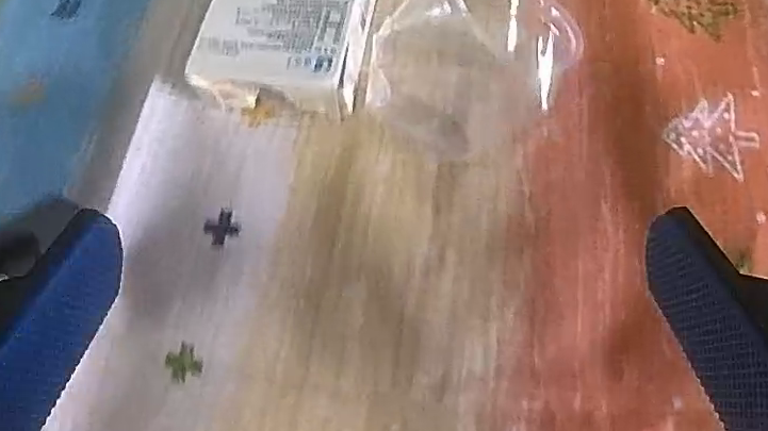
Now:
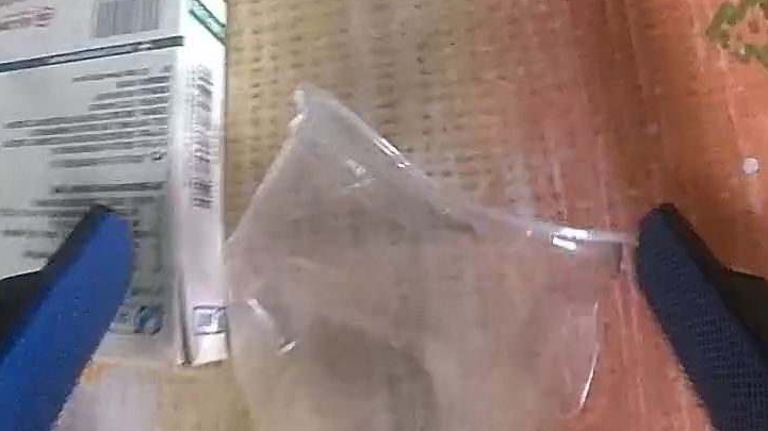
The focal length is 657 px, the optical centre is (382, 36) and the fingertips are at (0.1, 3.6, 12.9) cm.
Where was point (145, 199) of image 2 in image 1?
[332, 18]
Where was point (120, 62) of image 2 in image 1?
out of view
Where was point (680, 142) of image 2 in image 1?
[622, 45]
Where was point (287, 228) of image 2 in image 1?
[405, 38]
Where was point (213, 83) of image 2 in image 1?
out of view
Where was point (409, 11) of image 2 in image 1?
out of view
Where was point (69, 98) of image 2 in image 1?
out of view
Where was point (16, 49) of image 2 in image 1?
out of view
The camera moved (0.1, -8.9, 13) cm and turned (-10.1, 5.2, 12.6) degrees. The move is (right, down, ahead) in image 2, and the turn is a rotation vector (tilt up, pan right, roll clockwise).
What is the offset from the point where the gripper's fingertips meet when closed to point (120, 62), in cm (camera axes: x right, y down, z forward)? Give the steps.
In image 1: out of view, so can't triangulate
Depth by eye: about 15.4 cm
Right of the camera: about -6.5 cm
Down from the camera: about 0.6 cm
From the fingertips = (right, down, depth) - fingertips = (-6.5, 0.6, 15.4) - (0.1, 3.6, 12.9) = (-6.6, -3.0, 2.5) cm
Would the fingertips close on that exact spot? no
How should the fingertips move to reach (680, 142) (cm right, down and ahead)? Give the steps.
In image 1: (622, 45)
Lens distortion: large, but it has little effect on this depth
Corrected for the turn = (622, 45) rotated by (10.1, -5.2, -12.6) degrees = (544, -116)
Shift in y = -116 - 142 = -258 px
Pixels from centre = -116 - 36 = -152 px
Depth = (focal length * move down - pixels from centre * move ahead) / shift = (657 * (-8.9) - (-152) * 13) / (-258) = (-5847.3 - (-1976)) / (-258) = -3871.3 / (-258) = 15.0 cm
Right of the camera: about 7.4 cm
Down from the camera: about 2.6 cm
From the fingertips = (right, down, depth) - fingertips = (7.4, 2.6, 15.0) - (0.1, 3.6, 12.9) = (7.3, -1.0, 2.1) cm
Would the fingertips close on that exact spot? no
